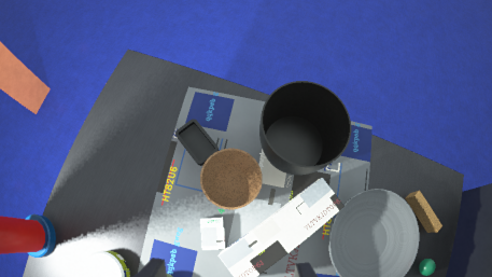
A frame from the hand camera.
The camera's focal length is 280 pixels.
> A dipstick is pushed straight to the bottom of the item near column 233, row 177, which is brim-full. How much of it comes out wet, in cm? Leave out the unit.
4.2
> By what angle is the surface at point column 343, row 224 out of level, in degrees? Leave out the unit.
29
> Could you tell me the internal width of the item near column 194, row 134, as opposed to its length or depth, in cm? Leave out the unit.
3.7
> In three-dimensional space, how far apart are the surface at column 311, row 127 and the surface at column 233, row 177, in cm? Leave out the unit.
17.9
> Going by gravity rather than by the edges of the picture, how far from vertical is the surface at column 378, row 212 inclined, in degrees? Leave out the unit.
65
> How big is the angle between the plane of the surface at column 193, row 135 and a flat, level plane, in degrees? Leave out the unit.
1
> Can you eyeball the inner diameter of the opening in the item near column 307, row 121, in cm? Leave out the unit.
13.8
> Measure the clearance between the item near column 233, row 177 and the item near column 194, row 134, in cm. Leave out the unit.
1.6
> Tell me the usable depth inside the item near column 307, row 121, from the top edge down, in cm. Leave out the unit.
11.0
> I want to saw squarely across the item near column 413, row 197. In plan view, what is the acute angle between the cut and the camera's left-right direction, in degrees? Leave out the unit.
39
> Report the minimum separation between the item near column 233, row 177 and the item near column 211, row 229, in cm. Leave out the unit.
2.0
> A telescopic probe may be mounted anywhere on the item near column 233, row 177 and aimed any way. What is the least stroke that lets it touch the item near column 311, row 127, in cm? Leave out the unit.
1.8
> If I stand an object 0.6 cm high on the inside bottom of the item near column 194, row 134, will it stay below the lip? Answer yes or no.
Yes.
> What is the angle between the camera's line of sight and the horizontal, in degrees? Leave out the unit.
71
